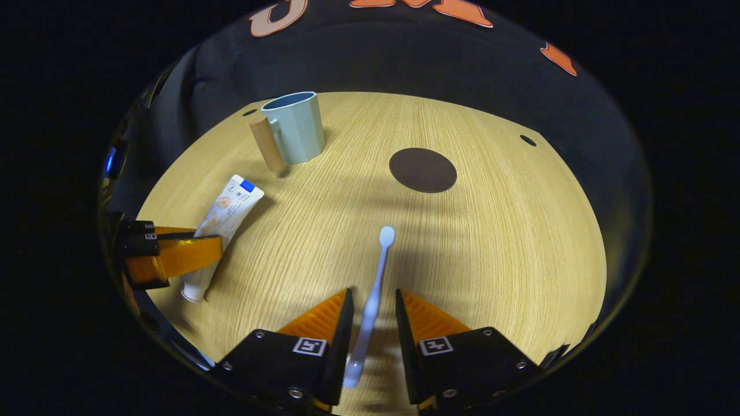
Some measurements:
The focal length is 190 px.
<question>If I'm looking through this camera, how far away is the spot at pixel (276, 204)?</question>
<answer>The camera is 0.200m from the spot at pixel (276, 204).</answer>
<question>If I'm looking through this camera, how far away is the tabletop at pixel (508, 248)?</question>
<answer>The camera is 0.162m from the tabletop at pixel (508, 248).</answer>
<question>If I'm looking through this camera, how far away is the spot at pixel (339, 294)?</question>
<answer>The camera is 0.131m from the spot at pixel (339, 294).</answer>
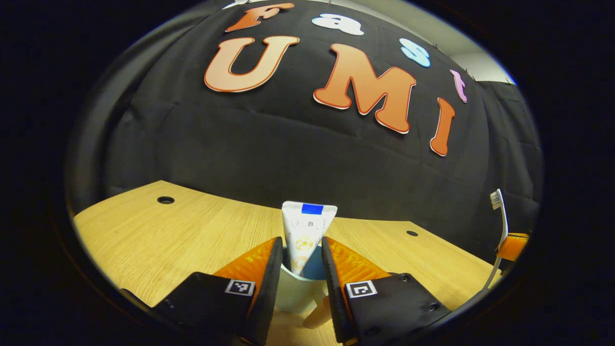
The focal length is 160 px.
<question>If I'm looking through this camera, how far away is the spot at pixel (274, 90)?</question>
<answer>The camera is 0.442m from the spot at pixel (274, 90).</answer>
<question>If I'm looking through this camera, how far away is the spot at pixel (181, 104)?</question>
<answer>The camera is 0.398m from the spot at pixel (181, 104).</answer>
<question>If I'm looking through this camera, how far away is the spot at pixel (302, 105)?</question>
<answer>The camera is 0.465m from the spot at pixel (302, 105).</answer>
